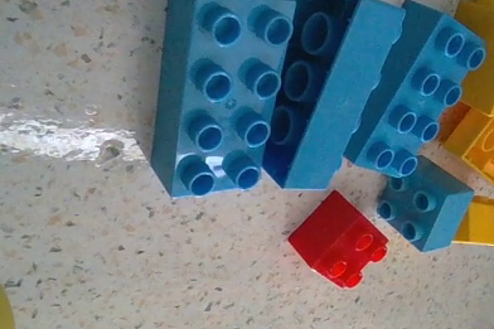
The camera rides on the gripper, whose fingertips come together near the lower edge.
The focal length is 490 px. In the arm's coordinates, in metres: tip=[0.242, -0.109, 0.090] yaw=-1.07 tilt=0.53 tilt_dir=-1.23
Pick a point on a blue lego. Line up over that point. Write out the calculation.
Blue lego: pixel (227, 28)
Going straight down, the gripper lands at: (124, 125)
Error right in the image ≈ 0.026 m
Error up in the image ≈ 0.033 m
Image right, in the arm's axes = (cos(yaw), sin(yaw)) = (cos(-1.07), sin(-1.07)) = (0.480, -0.877)
Image up, in the arm's axes = (-sin(yaw), cos(yaw)) = (0.877, 0.480)
Move = error right × image right + error up × image up = 0.026 × (0.480, -0.877) + 0.033 × (0.877, 0.480) = (0.041, -0.007) m
Target = tip + move = (0.242, -0.109) + (0.041, -0.007) = (0.283, -0.116) m
Length of the move = √(0.041² + (-0.007)²) = 0.042 m
Already lined up (within 0.02 m)? 0.042 ≥ 0.02, so no
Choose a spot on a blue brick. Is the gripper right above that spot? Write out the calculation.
Blue brick: pixel (344, 30)
Going straight down, the gripper lands at: (124, 125)
Error right in the image ≈ 0.063 m
Error up in the image ≈ 0.027 m
Image right, in the arm's axes = (cos(yaw), sin(yaw)) = (cos(-1.07), sin(-1.07)) = (0.480, -0.877)
Image up, in the arm's axes = (-sin(yaw), cos(yaw)) = (0.877, 0.480)
Move = error right × image right + error up × image up = 0.063 × (0.480, -0.877) + 0.027 × (0.877, 0.480) = (0.054, -0.042) m
Target = tip + move = (0.242, -0.109) + (0.054, -0.042) = (0.296, -0.151) m
Length of the move = √(0.054² + (-0.042)²) = 0.068 m
Lined up (within 0.02 m)? 0.068 ≥ 0.02, so no
